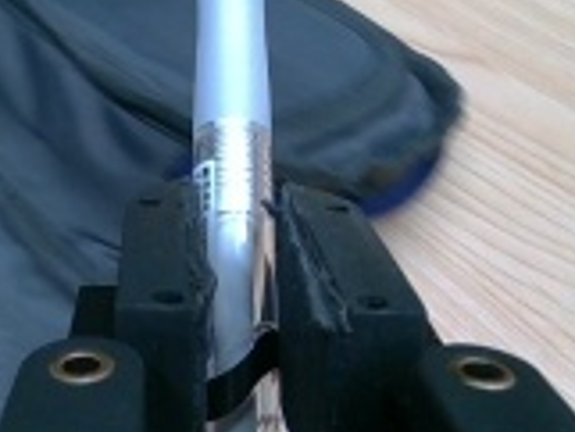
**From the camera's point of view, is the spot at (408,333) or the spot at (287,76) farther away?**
spot at (287,76)

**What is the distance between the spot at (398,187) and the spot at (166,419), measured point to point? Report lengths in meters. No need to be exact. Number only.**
0.12

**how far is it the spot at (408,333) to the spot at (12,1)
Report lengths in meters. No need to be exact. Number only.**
0.14

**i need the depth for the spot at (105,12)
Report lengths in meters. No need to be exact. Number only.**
0.18

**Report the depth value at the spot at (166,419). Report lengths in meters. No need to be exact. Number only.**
0.08

